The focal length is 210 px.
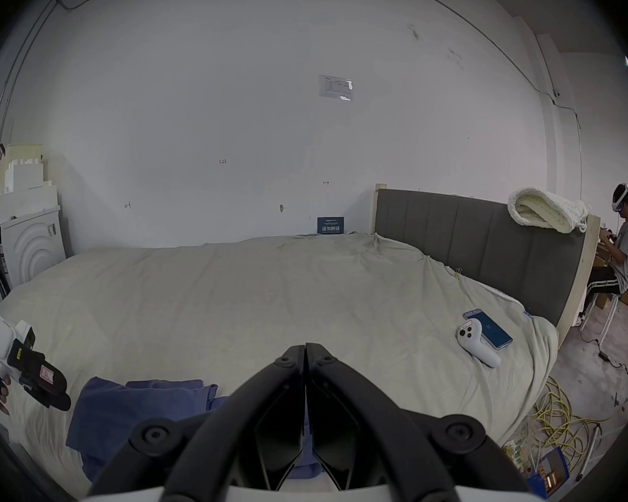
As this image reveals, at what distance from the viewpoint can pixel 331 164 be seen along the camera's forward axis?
123.4 cm

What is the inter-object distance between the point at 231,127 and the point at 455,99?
183.4 centimetres

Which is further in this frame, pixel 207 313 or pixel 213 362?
pixel 207 313

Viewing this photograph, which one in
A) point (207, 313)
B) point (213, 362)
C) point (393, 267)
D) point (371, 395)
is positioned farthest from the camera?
point (393, 267)

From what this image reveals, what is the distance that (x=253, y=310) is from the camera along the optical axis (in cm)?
51.0

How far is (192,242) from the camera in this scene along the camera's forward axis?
1142 millimetres

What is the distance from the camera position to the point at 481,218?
56.5 centimetres

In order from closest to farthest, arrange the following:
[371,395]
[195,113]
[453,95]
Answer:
1. [371,395]
2. [195,113]
3. [453,95]

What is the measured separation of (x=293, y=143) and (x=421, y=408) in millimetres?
1280

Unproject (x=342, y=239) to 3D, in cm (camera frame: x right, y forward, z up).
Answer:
(15.5, 115.4, 6.3)

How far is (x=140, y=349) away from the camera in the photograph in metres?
0.319

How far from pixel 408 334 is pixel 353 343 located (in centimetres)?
13.0

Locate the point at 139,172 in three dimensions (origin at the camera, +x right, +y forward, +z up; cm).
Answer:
(-103.1, 93.5, 46.9)

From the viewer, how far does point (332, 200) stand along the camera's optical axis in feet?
4.271

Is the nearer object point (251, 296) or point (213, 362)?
point (213, 362)

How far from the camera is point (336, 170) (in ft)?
4.108

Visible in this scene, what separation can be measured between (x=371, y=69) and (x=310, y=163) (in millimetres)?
846

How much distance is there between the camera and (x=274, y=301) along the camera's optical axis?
0.553 metres

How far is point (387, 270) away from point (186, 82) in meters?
1.479

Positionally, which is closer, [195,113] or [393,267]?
[393,267]

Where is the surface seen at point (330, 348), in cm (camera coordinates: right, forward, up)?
(3.4, 39.8, -19.5)

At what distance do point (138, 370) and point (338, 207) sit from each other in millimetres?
1260

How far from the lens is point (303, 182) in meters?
1.224
